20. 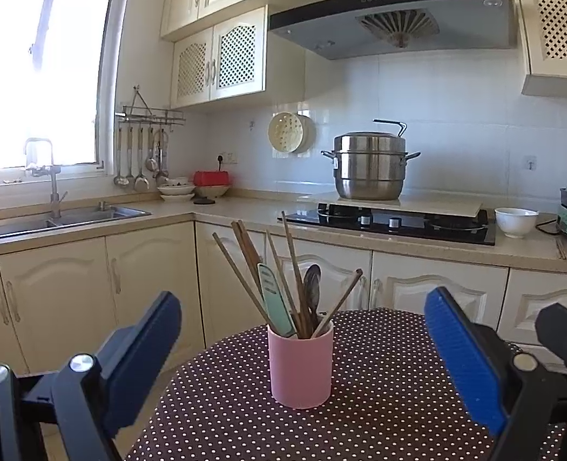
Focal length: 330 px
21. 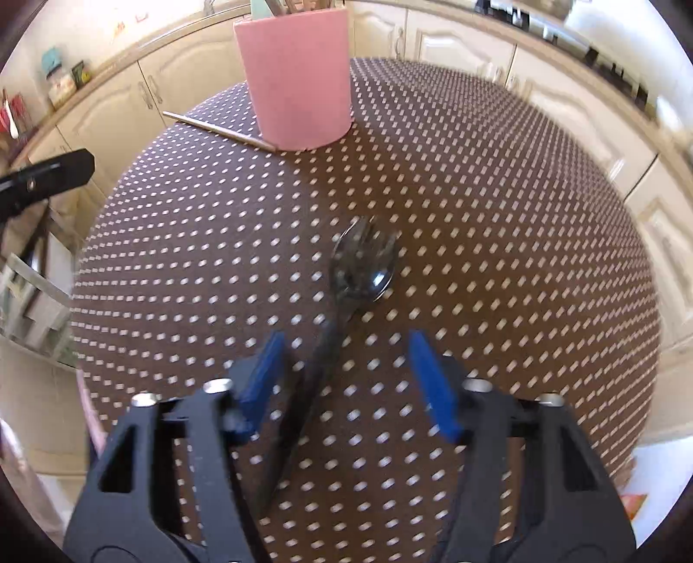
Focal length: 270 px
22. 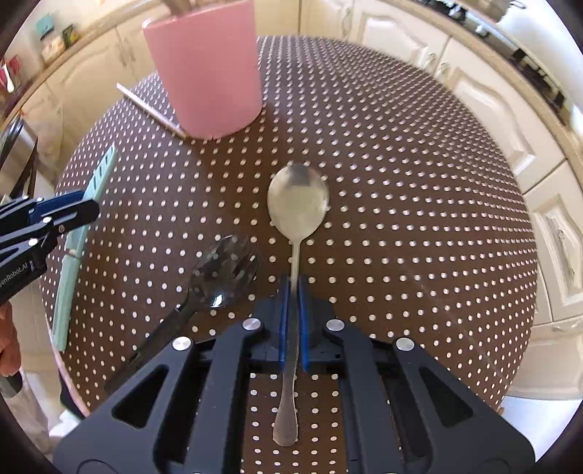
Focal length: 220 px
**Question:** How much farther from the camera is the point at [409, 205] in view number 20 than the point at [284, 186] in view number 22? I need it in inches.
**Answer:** 36.9

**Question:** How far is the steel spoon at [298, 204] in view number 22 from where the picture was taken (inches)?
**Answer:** 5.7

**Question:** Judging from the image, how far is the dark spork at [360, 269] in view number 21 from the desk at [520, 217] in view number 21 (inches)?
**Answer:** 5.0

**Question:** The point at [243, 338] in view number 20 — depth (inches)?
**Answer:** 22.7

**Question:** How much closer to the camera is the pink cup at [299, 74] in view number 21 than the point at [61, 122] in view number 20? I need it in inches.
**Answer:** 50.7

